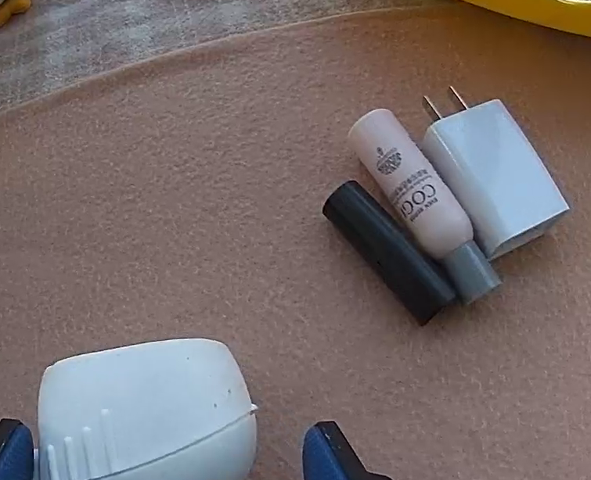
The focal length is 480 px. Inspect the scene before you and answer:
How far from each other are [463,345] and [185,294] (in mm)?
97

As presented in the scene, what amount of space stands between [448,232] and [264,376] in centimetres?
7.6

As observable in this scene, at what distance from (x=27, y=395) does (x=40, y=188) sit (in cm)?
9.0

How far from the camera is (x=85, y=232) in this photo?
0.580ft

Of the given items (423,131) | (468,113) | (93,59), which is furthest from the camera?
(93,59)

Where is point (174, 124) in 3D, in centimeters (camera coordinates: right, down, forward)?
(-4.8, -4.9, 19.3)

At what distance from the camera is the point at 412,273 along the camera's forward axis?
148 mm

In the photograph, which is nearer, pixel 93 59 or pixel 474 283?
pixel 474 283

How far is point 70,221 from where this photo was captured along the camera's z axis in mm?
179

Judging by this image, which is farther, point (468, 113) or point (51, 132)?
point (51, 132)

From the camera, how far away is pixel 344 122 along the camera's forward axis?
187 millimetres

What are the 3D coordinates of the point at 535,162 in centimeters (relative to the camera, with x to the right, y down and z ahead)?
(8.5, -2.8, 15.2)

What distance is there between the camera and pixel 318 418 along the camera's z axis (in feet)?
0.483

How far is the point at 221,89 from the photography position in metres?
0.198

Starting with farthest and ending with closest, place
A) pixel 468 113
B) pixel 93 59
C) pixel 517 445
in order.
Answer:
1. pixel 93 59
2. pixel 468 113
3. pixel 517 445

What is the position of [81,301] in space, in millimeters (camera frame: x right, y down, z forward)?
(-79, 22, 166)

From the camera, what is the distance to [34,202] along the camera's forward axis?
18.4 cm

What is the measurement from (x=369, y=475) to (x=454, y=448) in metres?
0.065

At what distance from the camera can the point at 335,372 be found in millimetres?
152

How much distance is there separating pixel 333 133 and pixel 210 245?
6.5cm

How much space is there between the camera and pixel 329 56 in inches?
7.92

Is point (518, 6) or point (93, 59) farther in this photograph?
point (93, 59)

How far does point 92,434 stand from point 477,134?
148mm
